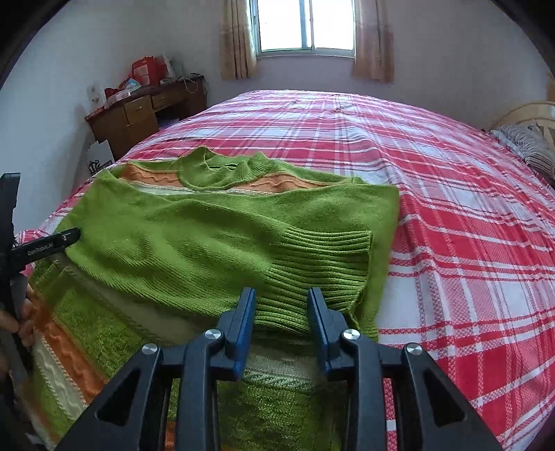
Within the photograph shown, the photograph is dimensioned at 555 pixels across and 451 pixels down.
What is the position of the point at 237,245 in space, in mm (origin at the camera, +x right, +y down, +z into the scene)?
(-31, 5, 153)

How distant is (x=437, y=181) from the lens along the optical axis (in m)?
0.238

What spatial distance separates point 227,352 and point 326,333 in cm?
3.9

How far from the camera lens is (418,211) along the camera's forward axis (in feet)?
0.583

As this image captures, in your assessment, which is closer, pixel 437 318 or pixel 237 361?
pixel 237 361

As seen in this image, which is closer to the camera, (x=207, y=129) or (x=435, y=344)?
(x=435, y=344)

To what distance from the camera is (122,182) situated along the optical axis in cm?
23.6

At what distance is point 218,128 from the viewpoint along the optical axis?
0.423 meters

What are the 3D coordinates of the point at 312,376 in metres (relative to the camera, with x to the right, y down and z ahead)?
(0.017, 0.072, 0.094)

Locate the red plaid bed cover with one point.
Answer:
[468, 215]

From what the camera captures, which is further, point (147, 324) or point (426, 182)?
point (426, 182)

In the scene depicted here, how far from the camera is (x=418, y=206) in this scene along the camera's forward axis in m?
0.187

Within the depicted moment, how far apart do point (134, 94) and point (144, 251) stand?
5.600 feet

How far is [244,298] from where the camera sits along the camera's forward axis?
10.3 centimetres

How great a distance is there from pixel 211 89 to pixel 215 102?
0.533 feet

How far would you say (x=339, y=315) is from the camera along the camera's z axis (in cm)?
9.1

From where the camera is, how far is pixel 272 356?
10.3 cm

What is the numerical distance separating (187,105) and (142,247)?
2122mm
